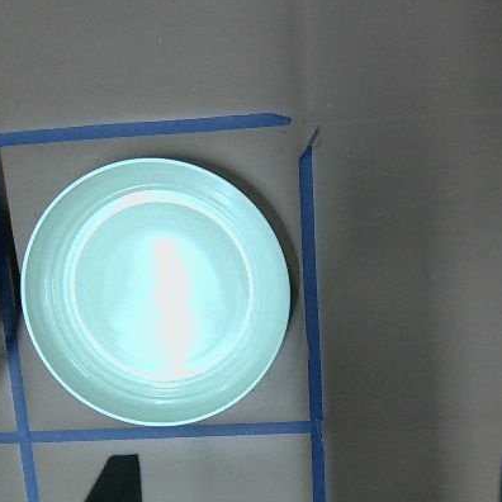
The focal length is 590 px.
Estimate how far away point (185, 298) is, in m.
0.445
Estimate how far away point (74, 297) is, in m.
0.446
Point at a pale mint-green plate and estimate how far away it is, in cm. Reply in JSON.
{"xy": [156, 285], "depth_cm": 44.5}
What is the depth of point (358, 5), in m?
0.408
